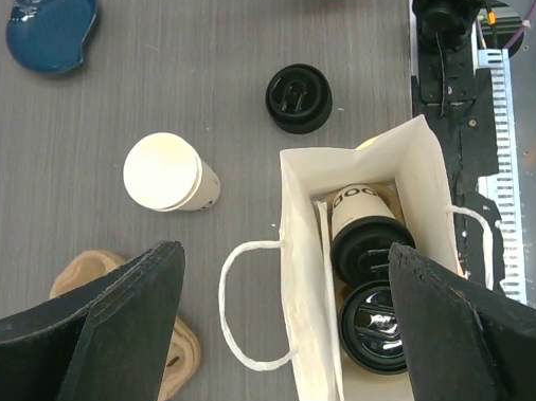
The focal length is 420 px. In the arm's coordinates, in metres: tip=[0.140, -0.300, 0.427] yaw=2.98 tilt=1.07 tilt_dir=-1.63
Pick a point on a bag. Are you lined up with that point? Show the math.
Bag: pixel (346, 400)
Where the gripper would land if it went straight down: (337, 265)
Error right in the image ~ 0.008 m
Error up in the image ~ -0.114 m
Image right, in the arm's axes = (cos(yaw), sin(yaw)) = (cos(2.98), sin(2.98)) = (-0.987, 0.161)
Image up, in the arm's axes = (-sin(yaw), cos(yaw)) = (-0.161, -0.987)
Move = error right * image right + error up * image up = 0.008 * (-0.987, 0.161) + (-0.114) * (-0.161, -0.987) = (0.010, 0.114) m
Goal = tip + move = (0.140, -0.300) + (0.010, 0.114) = (0.150, -0.186) m
Length of the move = sqrt(0.010**2 + 0.114**2) = 0.114 m
Lined up (within 0.02 m)? 0.114 >= 0.02, so no
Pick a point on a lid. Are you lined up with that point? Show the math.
Lid: pixel (299, 102)
Where the gripper would land if it went straight down: (337, 265)
Error right in the image ~ -0.050 m
Error up in the image ~ 0.215 m
Image right, in the arm's axes = (cos(yaw), sin(yaw)) = (cos(2.98), sin(2.98)) = (-0.987, 0.161)
Image up, in the arm's axes = (-sin(yaw), cos(yaw)) = (-0.161, -0.987)
Move = error right * image right + error up * image up = -0.050 * (-0.987, 0.161) + 0.215 * (-0.161, -0.987) = (0.015, -0.220) m
Goal = tip + move = (0.140, -0.300) + (0.015, -0.220) = (0.155, -0.520) m
Length of the move = sqrt(0.015**2 + (-0.220)**2) = 0.221 m
Lined up (within 0.02 m)? 0.221 >= 0.02, so no
